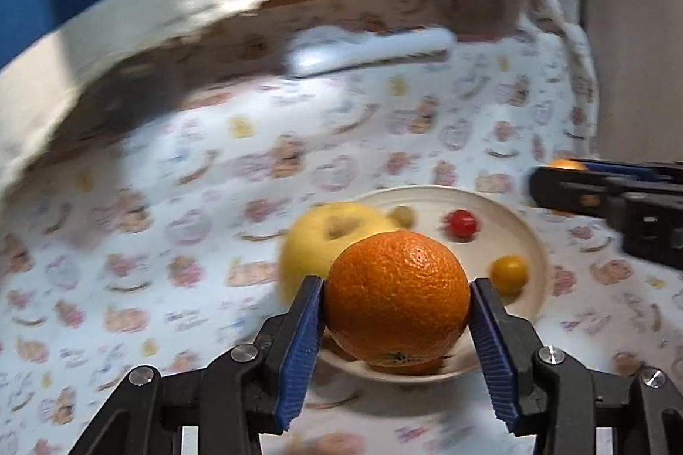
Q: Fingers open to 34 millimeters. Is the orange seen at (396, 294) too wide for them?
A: Yes.
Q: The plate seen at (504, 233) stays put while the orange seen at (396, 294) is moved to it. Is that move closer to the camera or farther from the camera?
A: farther
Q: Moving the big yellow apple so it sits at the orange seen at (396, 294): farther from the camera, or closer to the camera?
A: closer
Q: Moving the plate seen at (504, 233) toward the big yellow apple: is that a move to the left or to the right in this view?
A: left
